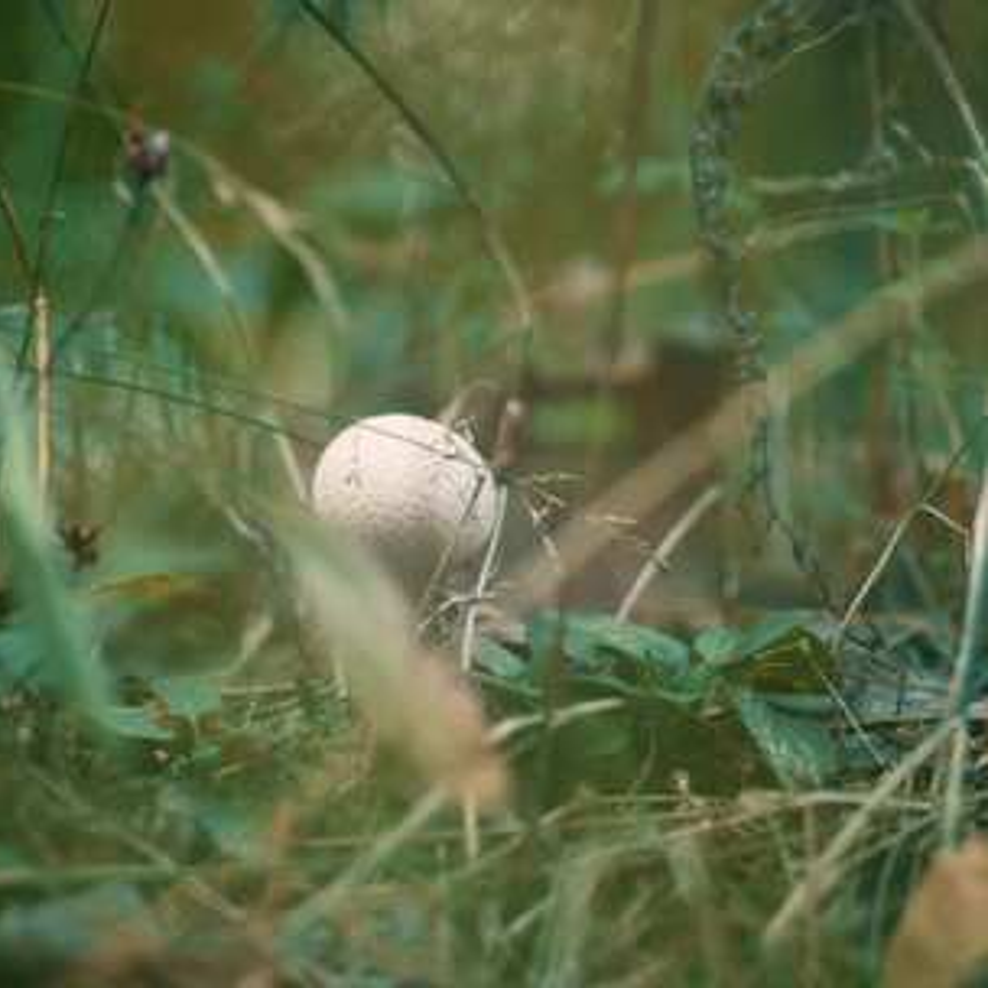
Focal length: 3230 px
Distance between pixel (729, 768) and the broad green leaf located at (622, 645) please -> The distance is about 3.6 cm.
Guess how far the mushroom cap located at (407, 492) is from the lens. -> 75.3 cm.
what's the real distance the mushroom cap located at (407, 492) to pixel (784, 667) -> The distance is about 9.8 cm.
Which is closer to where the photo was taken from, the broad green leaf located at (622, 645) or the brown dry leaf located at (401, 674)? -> The brown dry leaf is closer to the camera.
